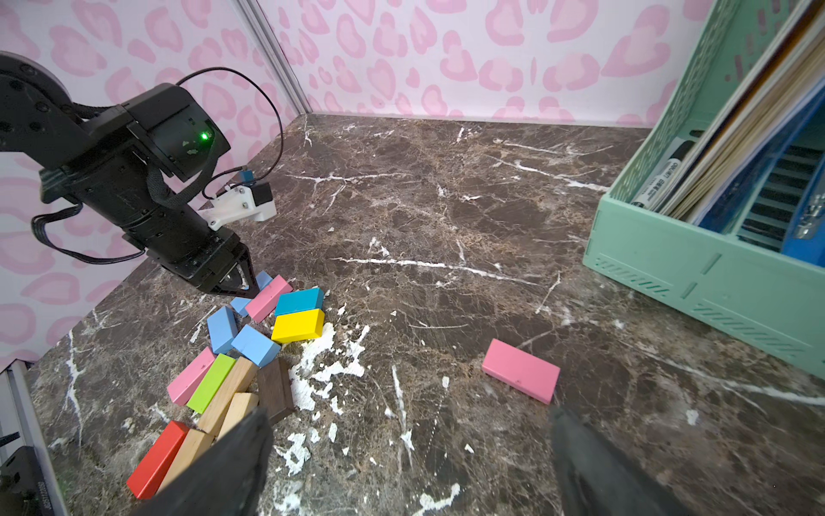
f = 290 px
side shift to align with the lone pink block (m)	right: 0.096
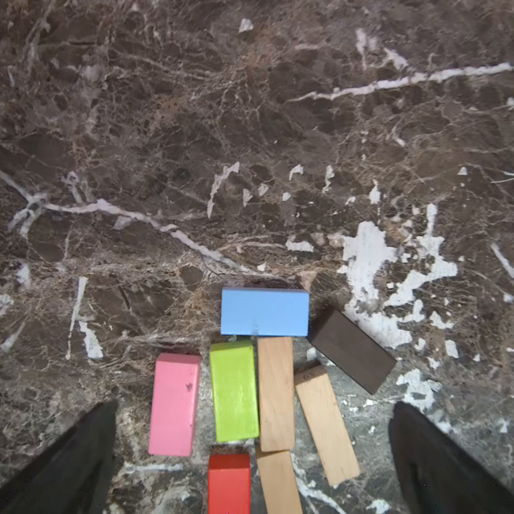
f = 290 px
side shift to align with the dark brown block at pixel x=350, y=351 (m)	right: 0.067
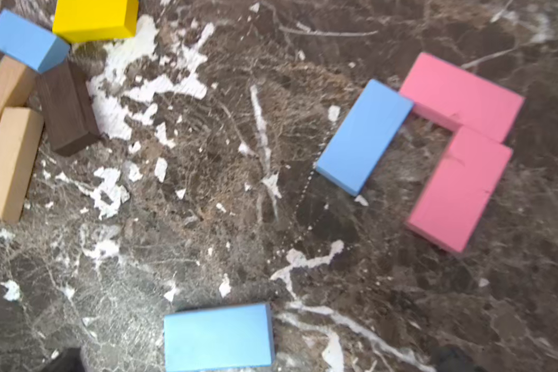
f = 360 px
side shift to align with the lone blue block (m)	left: 0.023
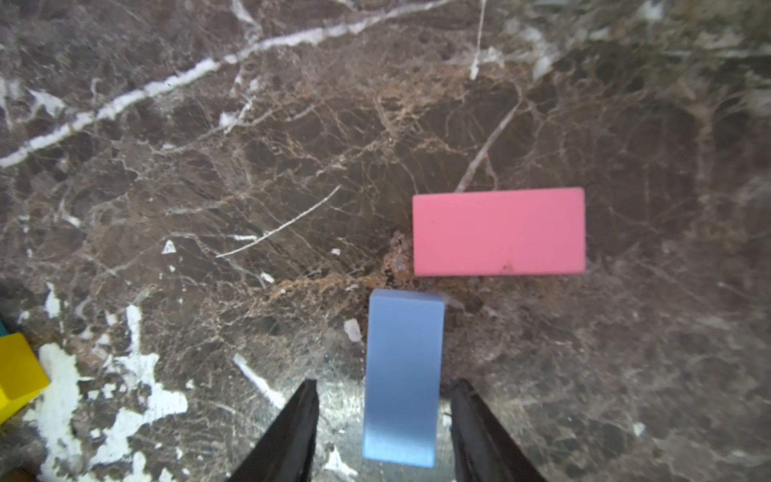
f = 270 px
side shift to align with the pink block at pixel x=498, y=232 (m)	right: 0.042
